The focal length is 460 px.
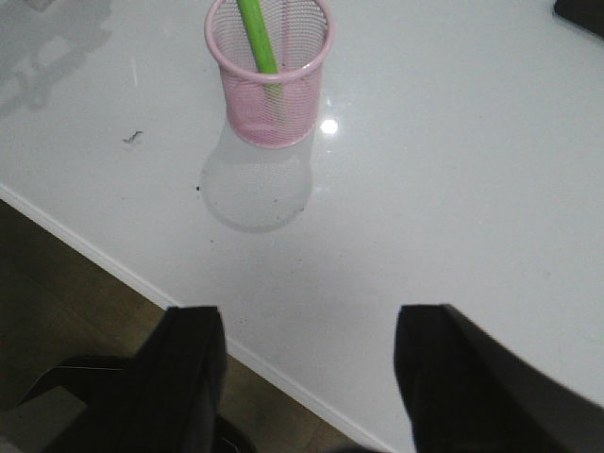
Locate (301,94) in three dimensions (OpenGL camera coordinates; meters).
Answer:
(0.002, 0.089, -0.342)

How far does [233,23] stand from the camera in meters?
0.349

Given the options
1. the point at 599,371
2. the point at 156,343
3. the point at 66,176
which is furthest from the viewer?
the point at 66,176

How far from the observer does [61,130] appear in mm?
403

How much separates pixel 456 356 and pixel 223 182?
316 mm

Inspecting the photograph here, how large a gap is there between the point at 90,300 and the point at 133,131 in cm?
83.8

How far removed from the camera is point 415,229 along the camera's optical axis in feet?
1.244

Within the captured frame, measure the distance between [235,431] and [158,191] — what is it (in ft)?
2.601

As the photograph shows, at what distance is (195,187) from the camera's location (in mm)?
387

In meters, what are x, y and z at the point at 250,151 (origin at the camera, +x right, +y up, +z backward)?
(-0.042, 0.055, -0.401)

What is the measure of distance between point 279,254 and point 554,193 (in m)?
0.237

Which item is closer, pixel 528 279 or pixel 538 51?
pixel 528 279

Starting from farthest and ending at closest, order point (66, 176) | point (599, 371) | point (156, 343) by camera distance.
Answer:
point (66, 176) → point (599, 371) → point (156, 343)

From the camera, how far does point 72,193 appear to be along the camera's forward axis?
381 mm

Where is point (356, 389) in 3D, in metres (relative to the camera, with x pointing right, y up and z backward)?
(0.041, -0.124, -0.333)

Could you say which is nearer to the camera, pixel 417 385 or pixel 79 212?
pixel 417 385

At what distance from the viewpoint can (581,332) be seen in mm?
353

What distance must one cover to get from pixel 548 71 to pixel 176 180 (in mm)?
358

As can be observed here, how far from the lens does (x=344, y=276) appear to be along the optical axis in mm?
363

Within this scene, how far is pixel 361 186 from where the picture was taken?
0.392 meters

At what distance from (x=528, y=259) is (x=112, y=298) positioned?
0.985 m

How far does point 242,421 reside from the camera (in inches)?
40.50

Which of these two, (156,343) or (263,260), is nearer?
(156,343)
